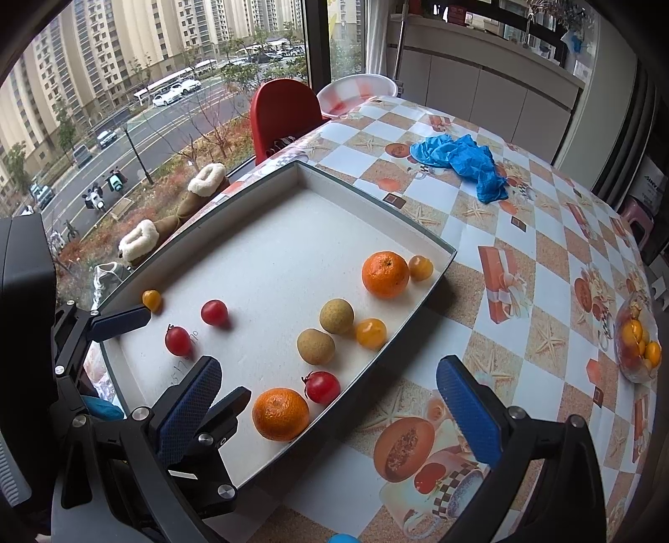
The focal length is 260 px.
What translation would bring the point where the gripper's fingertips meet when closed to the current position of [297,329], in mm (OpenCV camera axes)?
(-26, -1, 75)

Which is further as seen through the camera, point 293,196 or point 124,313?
point 293,196

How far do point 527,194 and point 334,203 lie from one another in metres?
0.322

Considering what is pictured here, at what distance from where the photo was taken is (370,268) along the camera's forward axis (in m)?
0.202

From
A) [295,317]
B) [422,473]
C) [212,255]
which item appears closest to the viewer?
[422,473]

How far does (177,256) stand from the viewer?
232 millimetres

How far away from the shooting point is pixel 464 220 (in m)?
0.270

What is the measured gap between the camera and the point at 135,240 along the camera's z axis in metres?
0.658

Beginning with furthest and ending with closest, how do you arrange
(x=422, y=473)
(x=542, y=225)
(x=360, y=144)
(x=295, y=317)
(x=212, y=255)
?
(x=360, y=144)
(x=542, y=225)
(x=212, y=255)
(x=295, y=317)
(x=422, y=473)

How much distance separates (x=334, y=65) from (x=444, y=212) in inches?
53.90

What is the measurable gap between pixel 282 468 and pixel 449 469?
124 millimetres

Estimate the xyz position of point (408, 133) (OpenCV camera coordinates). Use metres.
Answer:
(0.146, -0.277, 0.392)

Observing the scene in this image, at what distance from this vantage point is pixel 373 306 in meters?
0.213

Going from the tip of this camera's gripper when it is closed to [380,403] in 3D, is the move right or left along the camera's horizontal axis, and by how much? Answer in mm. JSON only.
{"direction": "right", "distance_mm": 38}

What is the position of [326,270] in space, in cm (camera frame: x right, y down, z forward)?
(-0.2, -1.3, 23.4)

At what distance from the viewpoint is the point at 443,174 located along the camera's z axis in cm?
32.0

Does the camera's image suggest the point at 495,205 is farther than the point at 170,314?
Yes

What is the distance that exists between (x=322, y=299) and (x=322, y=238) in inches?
2.74

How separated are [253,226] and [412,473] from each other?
27.6cm

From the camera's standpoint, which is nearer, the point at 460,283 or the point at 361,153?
the point at 460,283

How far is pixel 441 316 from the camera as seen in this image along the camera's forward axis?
209 mm

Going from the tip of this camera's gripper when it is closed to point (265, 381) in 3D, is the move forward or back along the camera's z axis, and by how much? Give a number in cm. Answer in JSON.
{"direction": "forward", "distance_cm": 5.2}

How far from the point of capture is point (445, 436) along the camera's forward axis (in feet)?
0.509

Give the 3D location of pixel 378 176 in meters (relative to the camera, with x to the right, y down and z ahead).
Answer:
(0.067, -0.145, 0.316)

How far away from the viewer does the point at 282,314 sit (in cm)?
21.1

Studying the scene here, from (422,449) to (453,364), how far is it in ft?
0.349

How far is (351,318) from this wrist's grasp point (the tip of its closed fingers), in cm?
6.4
